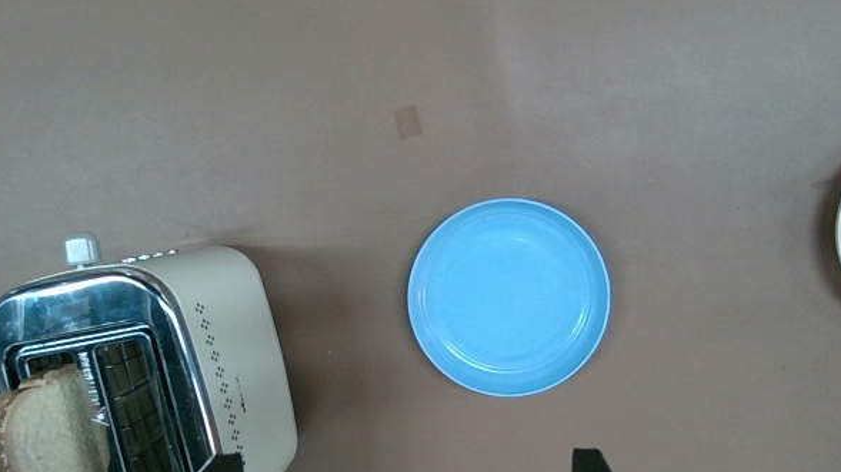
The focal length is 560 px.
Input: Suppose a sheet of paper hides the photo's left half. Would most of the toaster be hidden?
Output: Yes.
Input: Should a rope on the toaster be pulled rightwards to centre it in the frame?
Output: Yes.
